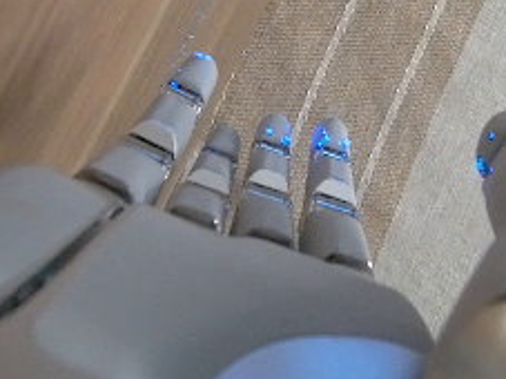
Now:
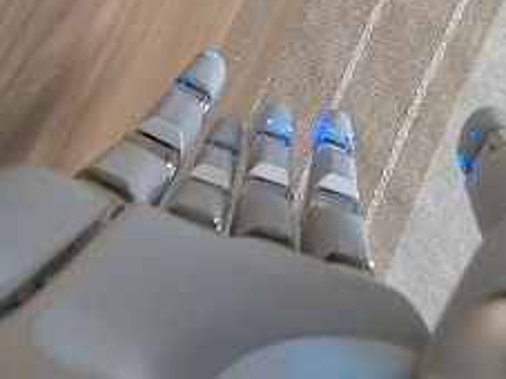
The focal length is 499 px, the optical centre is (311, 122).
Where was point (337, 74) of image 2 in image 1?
[309, 72]
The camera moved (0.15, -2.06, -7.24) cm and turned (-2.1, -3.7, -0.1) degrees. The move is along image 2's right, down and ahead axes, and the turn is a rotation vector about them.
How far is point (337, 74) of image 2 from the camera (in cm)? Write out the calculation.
In image 1: (309, 72)
Lens distortion: small
Corrected for the turn = (309, 72) rotated by (2.1, 3.7, 0.1) degrees = (341, 53)
Disparity in y = 53 - 74 = -21 px
Pixels from centre = 53 - 122 = -69 px
Depth = (focal length * move down - pixels from centre * move ahead) / disparity = (499 * (-2.06) - (-69) * (-7.24)) / (-21) = (-1027.94 - 499.56) / (-21) = -1527.5 / (-21) = 72.7 cm
